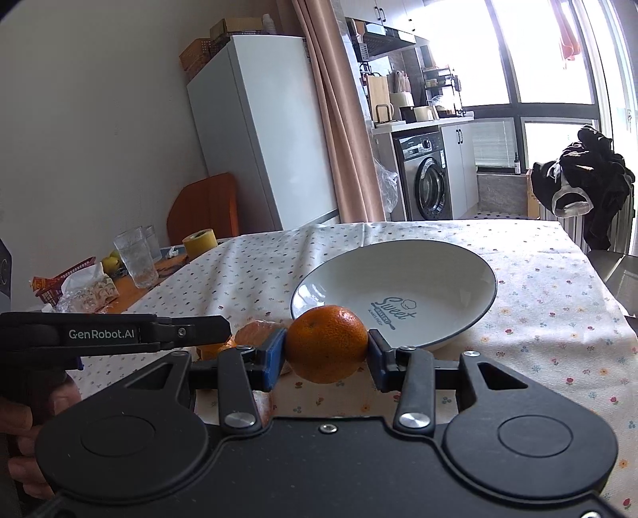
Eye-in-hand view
**Question:** please estimate depth for the larger mandarin at 327,343
Tell me briefly.
**Answer:** Depth: 12.2 cm.

**Question:** please estimate depth for the point at 149,136
Tell me briefly.
**Answer:** Depth: 118.6 cm.

**Question:** please estimate depth for the point at 271,85
Tell me briefly.
**Answer:** Depth: 103.1 cm.

**Question:** please estimate depth for the point at 213,116
Tell me briefly.
**Answer:** Depth: 117.7 cm.

**Question:** please estimate depth for the point at 393,196
Tell me briefly.
**Answer:** Depth: 160.1 cm.

